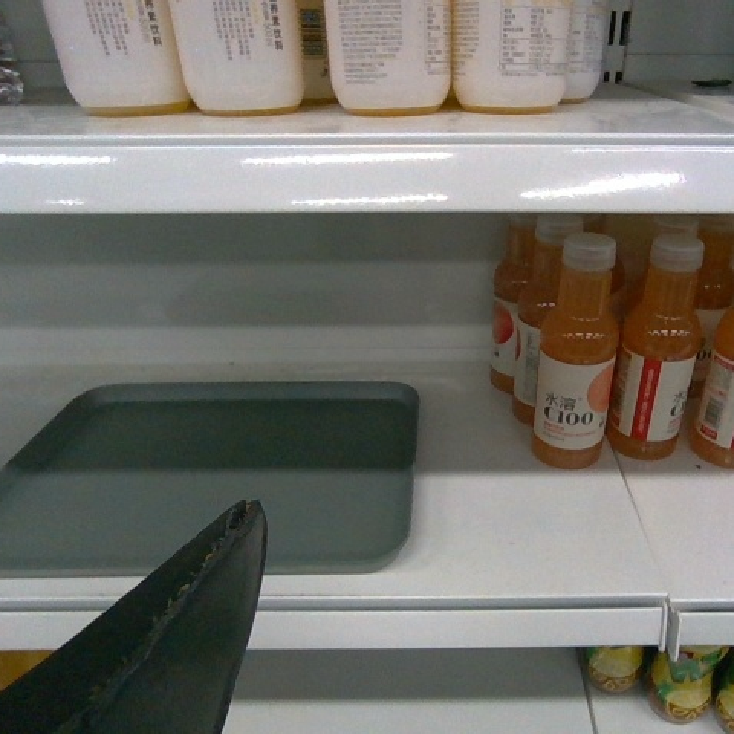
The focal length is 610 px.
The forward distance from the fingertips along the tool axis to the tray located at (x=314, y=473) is 33.1cm.
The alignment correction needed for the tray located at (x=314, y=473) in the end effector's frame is 13.4cm left and 26.0cm down.
